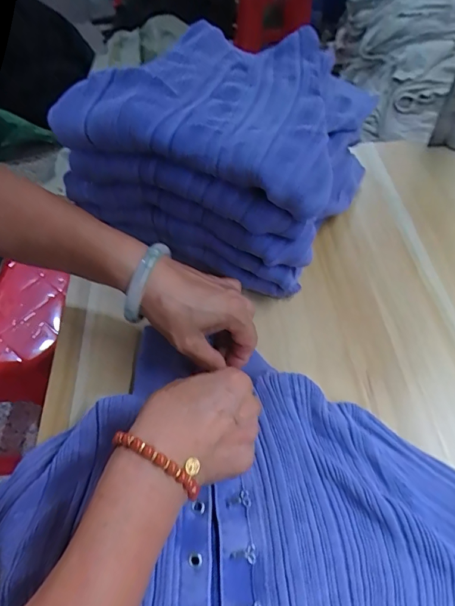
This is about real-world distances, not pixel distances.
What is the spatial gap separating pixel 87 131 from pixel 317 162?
203mm

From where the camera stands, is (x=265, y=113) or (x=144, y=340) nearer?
(x=265, y=113)

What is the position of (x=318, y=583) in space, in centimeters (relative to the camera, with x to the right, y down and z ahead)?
(6.5, 19.9, 30.2)

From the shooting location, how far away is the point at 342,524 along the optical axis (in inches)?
12.78

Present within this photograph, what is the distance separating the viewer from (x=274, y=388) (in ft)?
1.25

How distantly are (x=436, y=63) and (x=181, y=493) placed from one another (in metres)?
1.78

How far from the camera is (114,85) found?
1.286ft

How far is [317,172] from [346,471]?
24.7 cm

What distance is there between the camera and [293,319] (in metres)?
0.45

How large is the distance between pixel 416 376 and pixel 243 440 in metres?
0.21

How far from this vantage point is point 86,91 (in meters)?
0.39

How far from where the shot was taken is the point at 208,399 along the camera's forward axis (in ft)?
0.98

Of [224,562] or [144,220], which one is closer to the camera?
[224,562]

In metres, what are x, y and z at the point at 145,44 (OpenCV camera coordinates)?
(-0.414, -1.308, 2.151)

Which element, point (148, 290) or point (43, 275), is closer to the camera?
point (148, 290)

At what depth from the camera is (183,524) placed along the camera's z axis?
0.32 metres

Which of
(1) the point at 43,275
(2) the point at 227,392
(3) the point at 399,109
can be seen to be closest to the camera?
(2) the point at 227,392

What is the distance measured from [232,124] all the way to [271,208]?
0.269ft

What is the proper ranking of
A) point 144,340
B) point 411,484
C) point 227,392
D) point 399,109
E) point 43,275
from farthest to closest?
point 399,109, point 43,275, point 144,340, point 411,484, point 227,392

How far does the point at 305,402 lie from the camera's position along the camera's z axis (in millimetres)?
370

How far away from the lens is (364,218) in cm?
53.8

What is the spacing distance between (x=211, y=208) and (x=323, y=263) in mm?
177

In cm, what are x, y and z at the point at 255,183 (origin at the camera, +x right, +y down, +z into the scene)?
(2.3, -9.8, 34.8)
